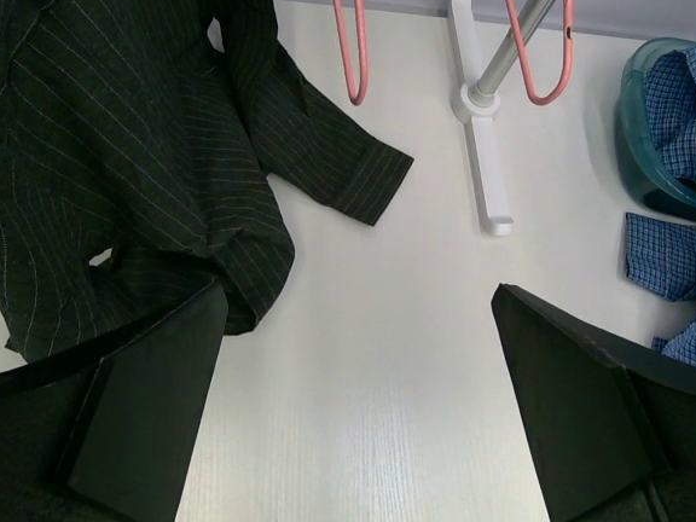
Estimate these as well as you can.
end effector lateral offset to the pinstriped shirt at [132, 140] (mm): 135 left
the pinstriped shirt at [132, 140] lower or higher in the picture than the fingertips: higher
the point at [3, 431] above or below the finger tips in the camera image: below
